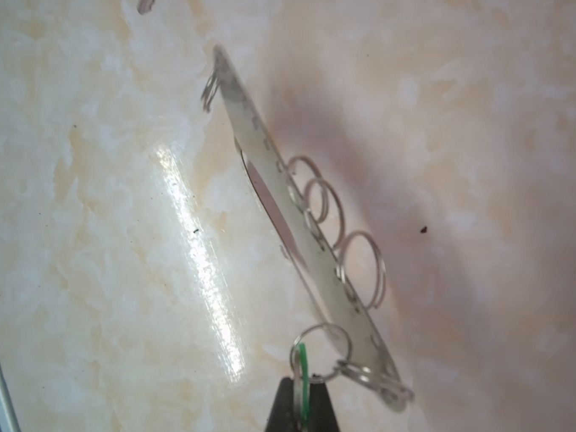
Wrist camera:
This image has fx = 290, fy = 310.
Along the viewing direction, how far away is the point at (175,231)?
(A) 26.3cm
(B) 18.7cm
B

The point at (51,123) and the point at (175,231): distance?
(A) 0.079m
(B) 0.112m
B

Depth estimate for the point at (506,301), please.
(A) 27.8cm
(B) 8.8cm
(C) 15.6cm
C

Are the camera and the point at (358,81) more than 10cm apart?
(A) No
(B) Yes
B

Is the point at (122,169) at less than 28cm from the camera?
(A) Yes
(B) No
A

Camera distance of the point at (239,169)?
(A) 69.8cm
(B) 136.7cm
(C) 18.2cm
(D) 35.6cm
C

